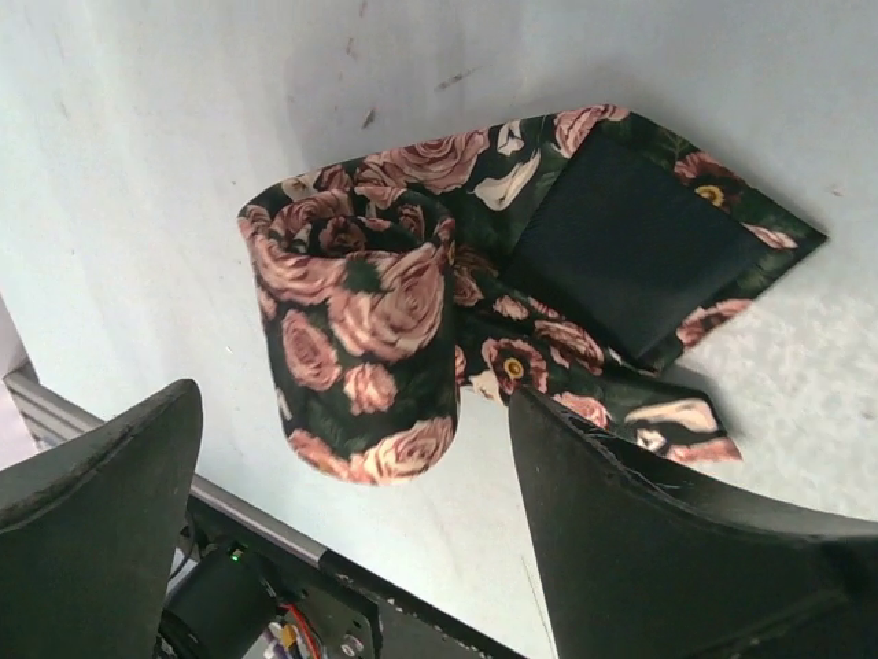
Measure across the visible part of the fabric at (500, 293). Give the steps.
Physical span ~ 13.2 cm
Endpoints: (260, 310), (782, 274)
Apparent span = sqrt((782 - 260)**2 + (310 - 274)**2) = 523 px
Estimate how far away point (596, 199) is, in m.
0.153
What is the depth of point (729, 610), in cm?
6.2
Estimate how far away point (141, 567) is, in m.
0.110
